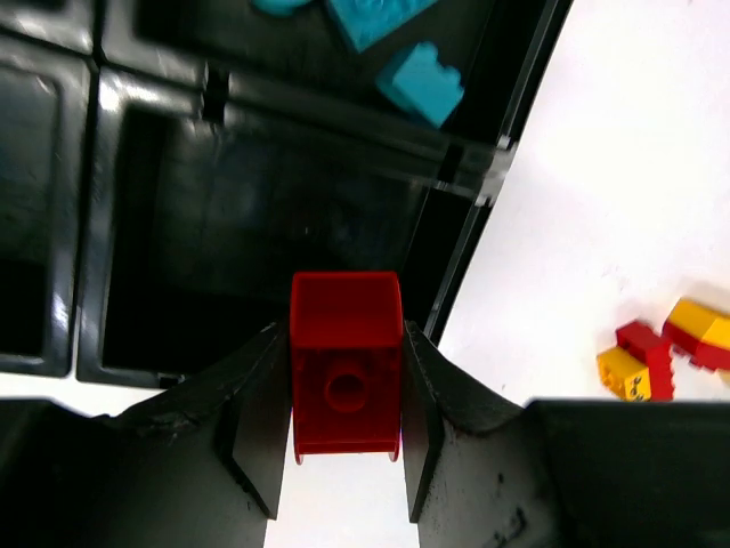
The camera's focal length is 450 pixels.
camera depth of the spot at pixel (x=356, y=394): 132 mm
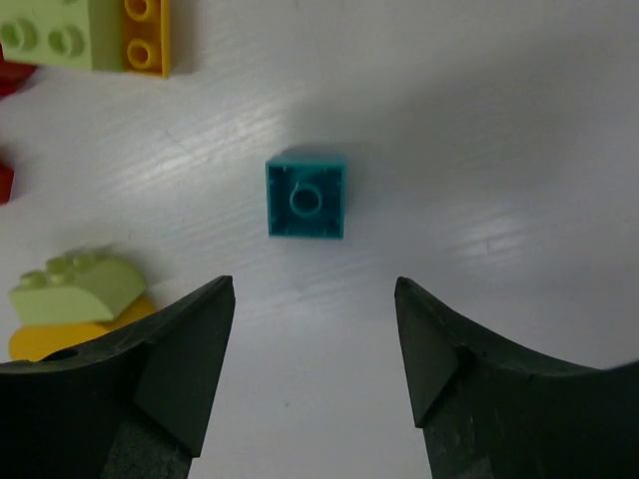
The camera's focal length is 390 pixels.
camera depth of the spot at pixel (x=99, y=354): 76 mm
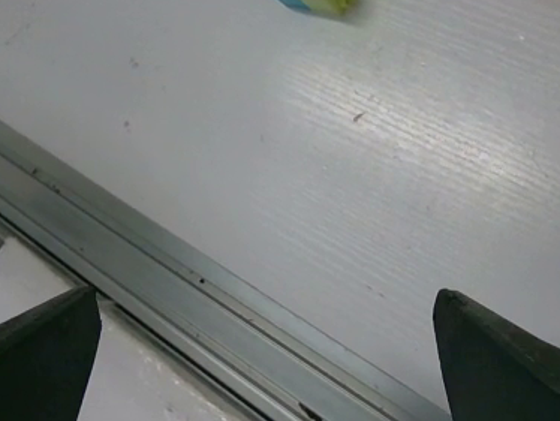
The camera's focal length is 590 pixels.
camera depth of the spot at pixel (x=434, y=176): 285 mm
